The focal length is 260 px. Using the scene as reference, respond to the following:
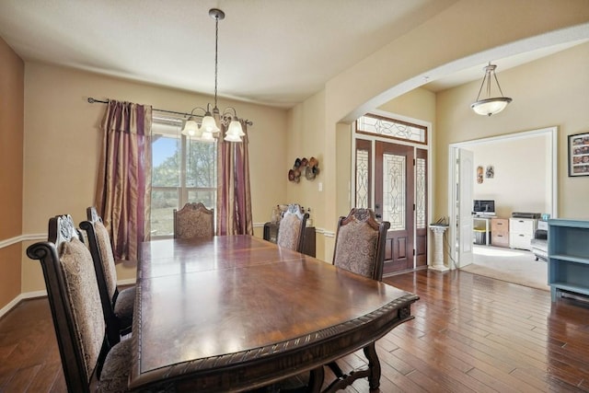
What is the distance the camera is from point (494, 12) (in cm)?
192

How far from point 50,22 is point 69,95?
1127 millimetres

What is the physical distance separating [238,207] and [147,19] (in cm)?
252

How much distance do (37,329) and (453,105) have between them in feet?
20.0

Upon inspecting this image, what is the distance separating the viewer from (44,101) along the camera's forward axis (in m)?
3.11

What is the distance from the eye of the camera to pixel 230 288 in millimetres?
1328

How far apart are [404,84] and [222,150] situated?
8.63 feet

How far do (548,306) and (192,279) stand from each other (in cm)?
378

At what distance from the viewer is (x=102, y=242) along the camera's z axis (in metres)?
1.66

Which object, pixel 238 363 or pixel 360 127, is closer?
pixel 238 363

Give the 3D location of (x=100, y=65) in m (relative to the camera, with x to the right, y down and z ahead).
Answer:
(-2.26, -1.53, 3.08)

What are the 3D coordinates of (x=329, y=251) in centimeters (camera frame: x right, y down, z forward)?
(46, 74, 355)

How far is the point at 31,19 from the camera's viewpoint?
2.28 m

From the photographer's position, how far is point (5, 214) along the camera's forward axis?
8.70 feet

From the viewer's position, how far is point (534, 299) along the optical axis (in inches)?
123

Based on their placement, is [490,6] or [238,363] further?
[490,6]

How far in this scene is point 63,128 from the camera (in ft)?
10.5

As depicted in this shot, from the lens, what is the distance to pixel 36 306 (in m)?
2.91

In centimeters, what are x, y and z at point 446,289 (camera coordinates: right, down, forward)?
(200, 122, 347)

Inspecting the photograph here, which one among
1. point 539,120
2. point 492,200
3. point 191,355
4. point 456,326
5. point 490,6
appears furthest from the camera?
point 492,200

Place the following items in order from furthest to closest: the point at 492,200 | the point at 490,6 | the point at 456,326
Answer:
the point at 492,200 → the point at 456,326 → the point at 490,6

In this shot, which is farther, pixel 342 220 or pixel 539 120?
pixel 539 120

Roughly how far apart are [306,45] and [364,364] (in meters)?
2.89
